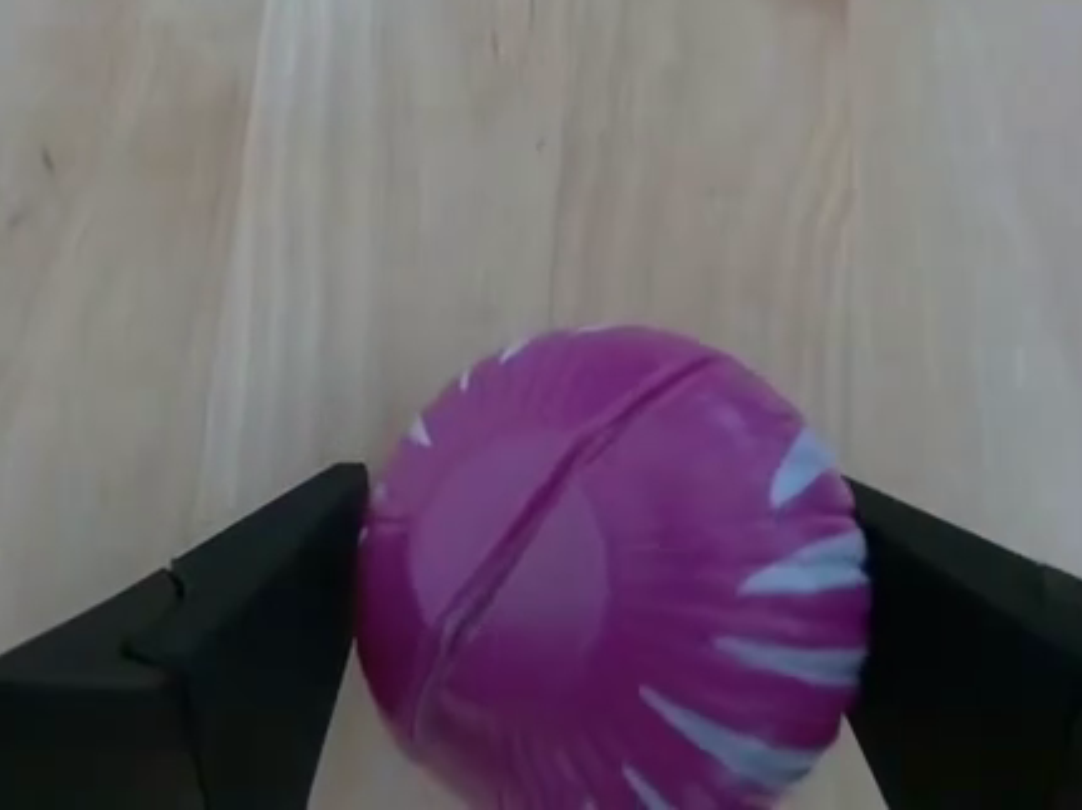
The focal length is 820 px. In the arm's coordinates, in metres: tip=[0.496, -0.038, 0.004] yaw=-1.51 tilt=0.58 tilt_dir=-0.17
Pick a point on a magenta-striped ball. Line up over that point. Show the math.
Magenta-striped ball: at (605, 572)
Spot straight below the gripper: (580, 507)
Gap right in the image ≈ -0.004 m
Gap up in the image ≈ -0.008 m
Image right, in the arm's axes = (cos(yaw), sin(yaw)) = (cos(-1.51), sin(-1.51)) = (0.061, -0.998)
Image up, in the arm's axes = (-sin(yaw), cos(yaw)) = (0.998, 0.061)
Move = gap right × image right + gap up × image up = -0.004 × (0.061, -0.998) + (-0.008) × (0.998, 0.061) = (-0.008, 0.004) m
New position = tip + move = (0.496, -0.038) + (-0.008, 0.004) = (0.488, -0.034) m
Length of the move = √((-0.008)² + 0.004²) = 0.009 m
Lined up before moving (within 0.02 m)? 0.009 < 0.02, so yes
